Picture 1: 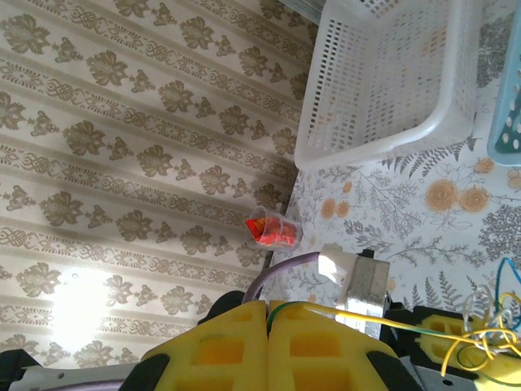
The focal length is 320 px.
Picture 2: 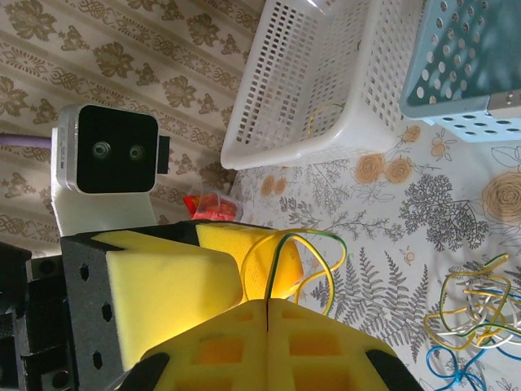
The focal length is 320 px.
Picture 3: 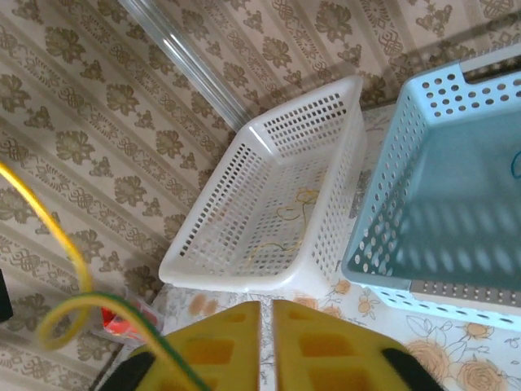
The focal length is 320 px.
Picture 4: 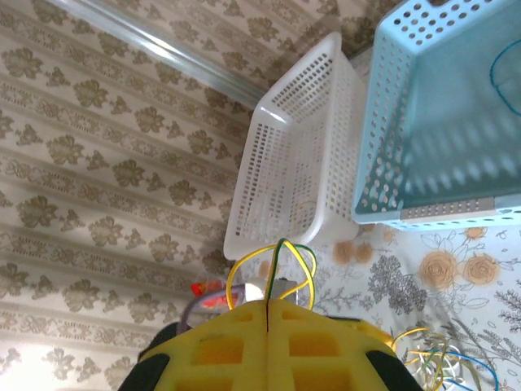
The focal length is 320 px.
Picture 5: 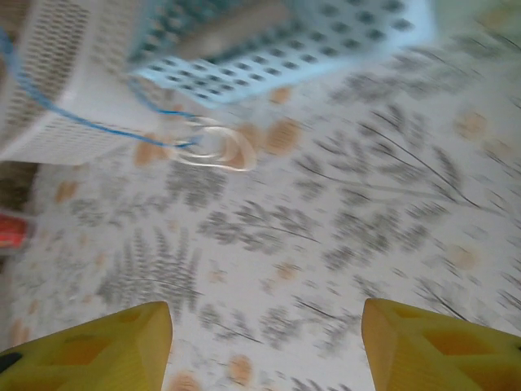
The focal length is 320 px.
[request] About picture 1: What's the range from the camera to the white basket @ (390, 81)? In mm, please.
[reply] 514 millimeters
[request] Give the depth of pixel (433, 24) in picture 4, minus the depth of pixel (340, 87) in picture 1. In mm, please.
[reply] -142 millimeters
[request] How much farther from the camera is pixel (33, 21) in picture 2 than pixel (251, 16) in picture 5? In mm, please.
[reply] 380 millimeters
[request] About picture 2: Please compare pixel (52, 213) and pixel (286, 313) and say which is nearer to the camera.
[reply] pixel (286, 313)
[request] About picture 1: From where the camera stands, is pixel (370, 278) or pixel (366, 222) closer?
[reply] pixel (370, 278)
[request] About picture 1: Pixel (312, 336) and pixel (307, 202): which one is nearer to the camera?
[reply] pixel (312, 336)
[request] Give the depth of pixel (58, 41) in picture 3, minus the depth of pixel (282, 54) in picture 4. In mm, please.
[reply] -126 millimeters
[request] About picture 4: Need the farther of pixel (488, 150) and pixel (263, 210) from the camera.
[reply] pixel (263, 210)
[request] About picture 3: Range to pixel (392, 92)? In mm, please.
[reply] 579 millimeters
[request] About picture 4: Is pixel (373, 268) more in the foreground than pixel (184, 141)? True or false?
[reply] true
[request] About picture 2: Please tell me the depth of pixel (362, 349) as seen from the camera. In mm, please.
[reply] 63 millimeters
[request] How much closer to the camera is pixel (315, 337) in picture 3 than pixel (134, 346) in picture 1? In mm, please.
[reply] 610 millimeters
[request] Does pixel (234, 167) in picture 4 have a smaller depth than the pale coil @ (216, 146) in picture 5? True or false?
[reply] false
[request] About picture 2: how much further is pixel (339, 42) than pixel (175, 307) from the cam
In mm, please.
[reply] 393 millimeters
